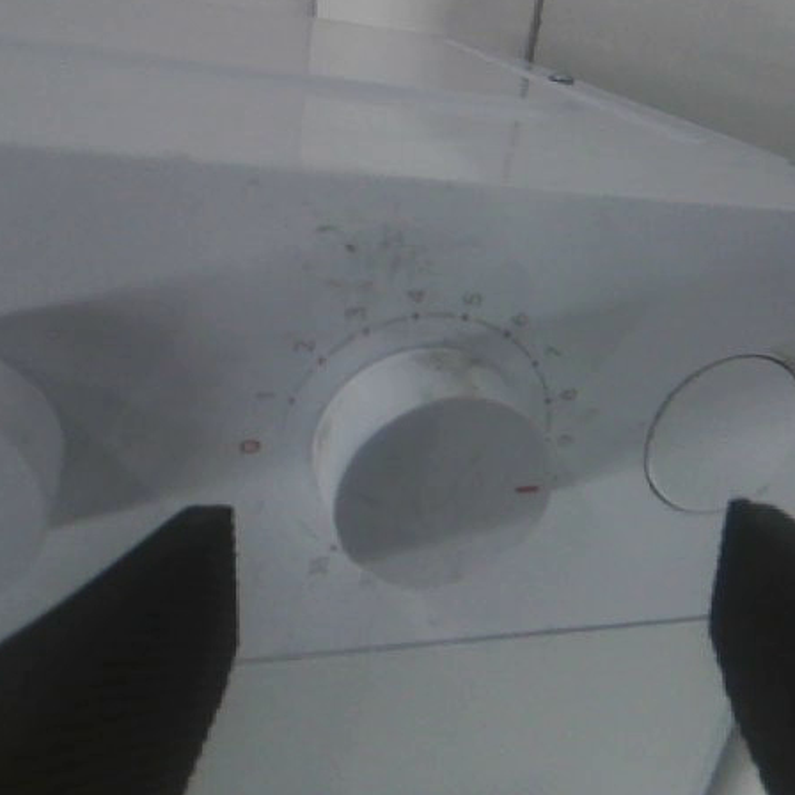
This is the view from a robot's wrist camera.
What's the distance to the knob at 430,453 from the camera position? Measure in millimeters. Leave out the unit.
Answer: 140
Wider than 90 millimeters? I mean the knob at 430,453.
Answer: No
